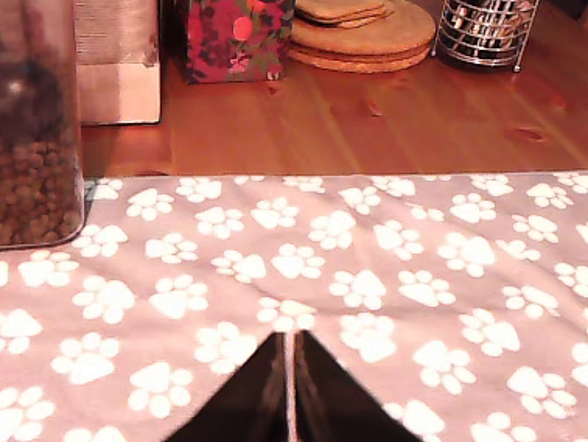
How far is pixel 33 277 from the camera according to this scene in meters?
0.395

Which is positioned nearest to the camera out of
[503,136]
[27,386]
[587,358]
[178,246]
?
[27,386]

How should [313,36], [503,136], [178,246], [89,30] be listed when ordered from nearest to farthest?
[178,246] < [89,30] < [503,136] < [313,36]

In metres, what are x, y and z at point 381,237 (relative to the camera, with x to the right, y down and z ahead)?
(0.057, 0.011, 0.459)

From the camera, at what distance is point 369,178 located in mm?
519

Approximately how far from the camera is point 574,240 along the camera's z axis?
1.578 ft

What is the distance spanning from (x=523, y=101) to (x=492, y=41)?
0.238 feet

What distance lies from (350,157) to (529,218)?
0.137 metres

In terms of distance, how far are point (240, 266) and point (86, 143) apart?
0.613ft

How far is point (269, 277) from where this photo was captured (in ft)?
1.362

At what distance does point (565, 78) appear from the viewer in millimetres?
715

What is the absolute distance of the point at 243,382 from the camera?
0.107 m

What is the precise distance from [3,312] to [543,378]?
28.5 cm

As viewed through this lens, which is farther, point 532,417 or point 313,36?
point 313,36

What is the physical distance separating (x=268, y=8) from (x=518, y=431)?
41.5cm

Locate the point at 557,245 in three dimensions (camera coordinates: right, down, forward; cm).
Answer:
(17.3, 1.6, 47.4)

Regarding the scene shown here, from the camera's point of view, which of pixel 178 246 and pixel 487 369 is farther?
pixel 178 246

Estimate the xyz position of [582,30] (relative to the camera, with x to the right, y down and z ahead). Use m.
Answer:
(0.338, -0.225, 0.839)

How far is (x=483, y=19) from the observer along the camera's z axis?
0.681 metres

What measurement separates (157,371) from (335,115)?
31.9 centimetres

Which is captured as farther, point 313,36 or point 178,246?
point 313,36

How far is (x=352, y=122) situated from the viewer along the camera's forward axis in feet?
1.957

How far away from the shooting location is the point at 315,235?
45.4cm
